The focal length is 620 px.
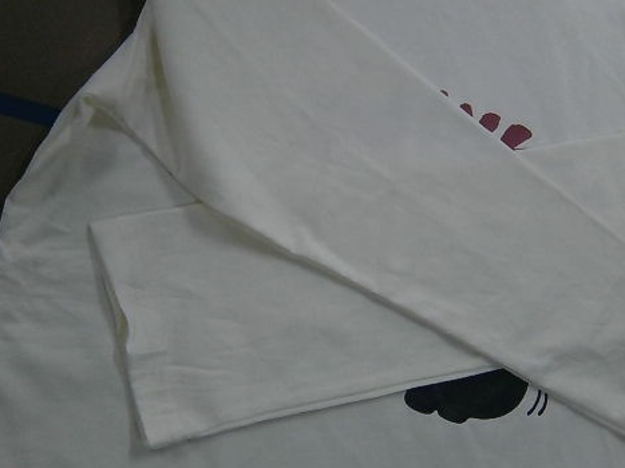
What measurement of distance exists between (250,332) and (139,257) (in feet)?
0.228

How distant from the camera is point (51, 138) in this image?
0.308 m

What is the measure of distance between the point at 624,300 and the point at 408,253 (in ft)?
0.579

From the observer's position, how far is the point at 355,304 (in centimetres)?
35.9

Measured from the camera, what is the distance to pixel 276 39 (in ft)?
1.171

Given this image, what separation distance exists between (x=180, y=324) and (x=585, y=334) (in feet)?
0.894

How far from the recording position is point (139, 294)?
12.43 inches

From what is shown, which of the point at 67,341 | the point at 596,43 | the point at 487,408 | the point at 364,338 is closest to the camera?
the point at 67,341

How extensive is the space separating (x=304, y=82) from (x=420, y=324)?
159 mm

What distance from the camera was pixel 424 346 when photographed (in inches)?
14.67

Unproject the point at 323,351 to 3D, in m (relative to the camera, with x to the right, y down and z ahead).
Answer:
(0.006, 0.066, 0.349)

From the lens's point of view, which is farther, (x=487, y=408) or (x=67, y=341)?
(x=487, y=408)

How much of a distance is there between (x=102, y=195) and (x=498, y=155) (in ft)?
0.810

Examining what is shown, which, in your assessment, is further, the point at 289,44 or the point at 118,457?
the point at 289,44

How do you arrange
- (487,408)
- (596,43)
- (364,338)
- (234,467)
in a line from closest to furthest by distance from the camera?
(234,467)
(364,338)
(487,408)
(596,43)

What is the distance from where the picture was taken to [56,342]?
302 mm

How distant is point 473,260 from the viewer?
391 mm

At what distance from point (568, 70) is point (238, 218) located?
10.55 inches

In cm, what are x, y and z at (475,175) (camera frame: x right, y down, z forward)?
(10.6, -3.8, 39.9)

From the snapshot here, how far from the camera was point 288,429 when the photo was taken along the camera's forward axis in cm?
33.8

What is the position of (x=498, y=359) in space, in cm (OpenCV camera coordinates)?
(11.8, 8.0, 38.8)

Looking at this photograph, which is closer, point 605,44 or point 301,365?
point 301,365

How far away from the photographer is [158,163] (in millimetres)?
327
